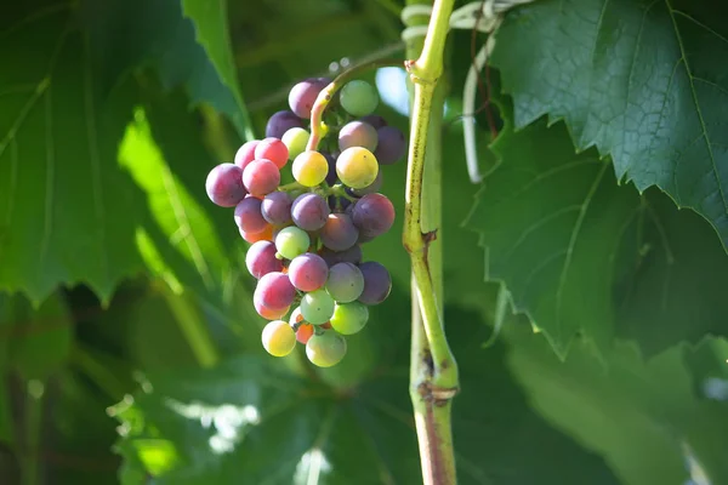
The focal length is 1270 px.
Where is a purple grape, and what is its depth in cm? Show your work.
Location: (373, 215)
Endpoints: (365, 237), (381, 194)
Size in pixels = √((381 - 365)² + (237 - 194)²) = 46 px
Actual size ≈ 1.7 cm
Distance = focal length × actual size / size in pixels = 1270 × 1.7 / 46 = 46.9 cm
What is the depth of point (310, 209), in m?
0.470
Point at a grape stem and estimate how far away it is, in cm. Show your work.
Location: (329, 96)
Endpoints: (306, 148), (377, 60)
Size in pixels = √((377 - 306)² + (148 - 60)²) = 113 px
Actual size ≈ 4.4 cm
Distance = focal length × actual size / size in pixels = 1270 × 4.4 / 113 = 49.5 cm
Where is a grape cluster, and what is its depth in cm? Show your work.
Location: (313, 218)
Endpoints: (308, 357), (323, 78)
Size in pixels = √((323 - 308)² + (357 - 78)²) = 279 px
Actual size ≈ 10.7 cm
Distance = focal length × actual size / size in pixels = 1270 × 10.7 / 279 = 48.7 cm
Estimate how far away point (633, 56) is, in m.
0.566
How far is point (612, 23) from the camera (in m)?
0.568
